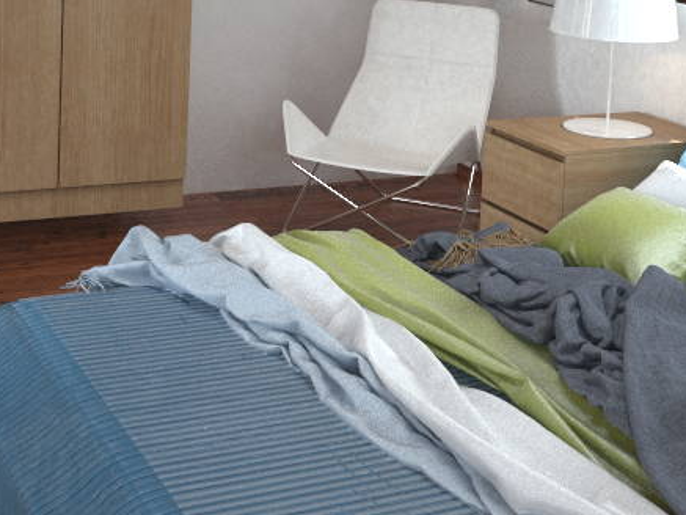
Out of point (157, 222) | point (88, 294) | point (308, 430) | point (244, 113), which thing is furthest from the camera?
point (244, 113)

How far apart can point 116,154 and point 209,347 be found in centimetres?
165

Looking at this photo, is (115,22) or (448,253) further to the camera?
(115,22)

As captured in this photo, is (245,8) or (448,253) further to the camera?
(245,8)

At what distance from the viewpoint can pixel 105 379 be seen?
9.45ft

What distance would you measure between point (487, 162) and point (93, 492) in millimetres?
2227

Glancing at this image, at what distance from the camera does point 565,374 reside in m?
2.75

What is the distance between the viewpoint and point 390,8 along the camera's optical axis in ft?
16.7

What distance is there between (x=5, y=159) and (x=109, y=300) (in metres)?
1.28

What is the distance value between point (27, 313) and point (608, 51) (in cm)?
246

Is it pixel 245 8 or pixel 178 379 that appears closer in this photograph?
pixel 178 379

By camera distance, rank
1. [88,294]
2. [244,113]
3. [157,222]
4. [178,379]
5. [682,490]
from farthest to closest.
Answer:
[244,113], [157,222], [88,294], [178,379], [682,490]

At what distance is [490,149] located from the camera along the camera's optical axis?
441 centimetres

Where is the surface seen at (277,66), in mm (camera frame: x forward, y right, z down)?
(5369, -260, -739)

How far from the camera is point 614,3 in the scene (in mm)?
4078

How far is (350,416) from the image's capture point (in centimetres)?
270

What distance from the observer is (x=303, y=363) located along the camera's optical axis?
9.57 ft

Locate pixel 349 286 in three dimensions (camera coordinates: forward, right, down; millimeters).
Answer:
(3226, 14, 62)

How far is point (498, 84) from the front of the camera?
551cm

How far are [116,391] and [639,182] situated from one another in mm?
1997

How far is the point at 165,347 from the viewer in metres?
3.06

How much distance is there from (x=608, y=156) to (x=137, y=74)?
1549 millimetres

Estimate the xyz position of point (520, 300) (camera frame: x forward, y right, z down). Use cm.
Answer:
(312, 39, 9)
